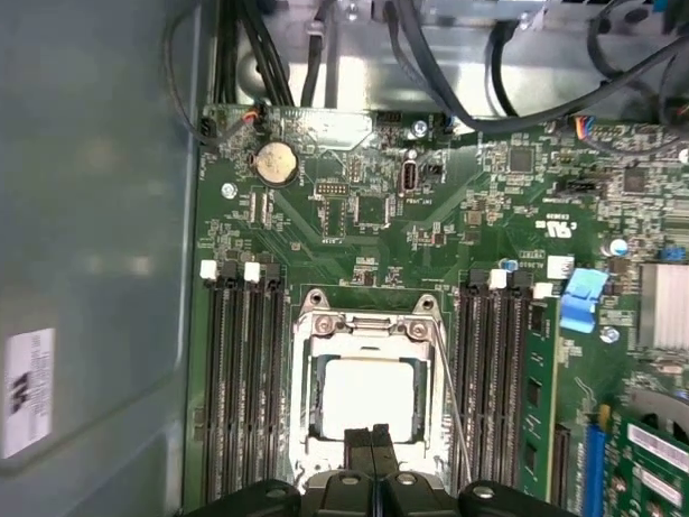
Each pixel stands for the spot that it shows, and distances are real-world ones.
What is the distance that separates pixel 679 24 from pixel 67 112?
0.727 ft

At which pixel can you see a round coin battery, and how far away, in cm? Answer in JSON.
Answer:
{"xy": [277, 162], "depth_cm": 21.8}

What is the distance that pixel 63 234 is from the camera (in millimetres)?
124

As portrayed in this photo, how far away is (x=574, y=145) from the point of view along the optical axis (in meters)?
0.224

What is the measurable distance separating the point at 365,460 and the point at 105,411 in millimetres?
91

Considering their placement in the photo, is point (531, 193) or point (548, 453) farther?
point (531, 193)

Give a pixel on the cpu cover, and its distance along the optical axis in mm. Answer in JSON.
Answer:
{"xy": [301, 378], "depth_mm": 219}

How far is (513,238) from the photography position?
0.731ft

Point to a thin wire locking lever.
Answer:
(455, 408)

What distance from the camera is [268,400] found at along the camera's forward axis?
217mm

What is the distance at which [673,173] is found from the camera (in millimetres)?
224

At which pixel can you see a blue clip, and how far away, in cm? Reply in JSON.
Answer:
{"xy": [584, 296], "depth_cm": 21.8}

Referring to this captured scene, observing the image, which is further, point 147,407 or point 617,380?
point 617,380

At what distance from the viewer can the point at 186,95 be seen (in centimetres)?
20.9

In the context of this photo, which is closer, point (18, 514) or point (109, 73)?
point (18, 514)

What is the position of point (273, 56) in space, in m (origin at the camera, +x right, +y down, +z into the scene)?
(-0.037, -0.106, 0.234)

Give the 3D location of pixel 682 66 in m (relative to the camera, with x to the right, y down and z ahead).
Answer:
(0.174, -0.099, 0.229)

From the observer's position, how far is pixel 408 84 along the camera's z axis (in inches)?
9.41

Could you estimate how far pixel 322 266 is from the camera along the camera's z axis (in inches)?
8.77

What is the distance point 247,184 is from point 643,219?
0.201 metres

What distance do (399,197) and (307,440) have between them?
127 millimetres
